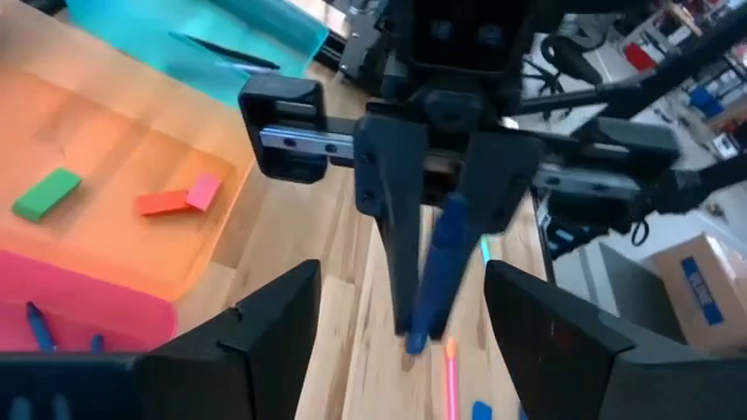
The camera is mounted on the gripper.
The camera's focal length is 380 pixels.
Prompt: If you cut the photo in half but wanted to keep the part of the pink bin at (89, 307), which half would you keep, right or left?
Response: left

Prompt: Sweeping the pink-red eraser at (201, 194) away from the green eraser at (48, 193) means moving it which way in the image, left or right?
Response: right

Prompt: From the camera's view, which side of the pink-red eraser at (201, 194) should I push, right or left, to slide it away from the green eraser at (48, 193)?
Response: left

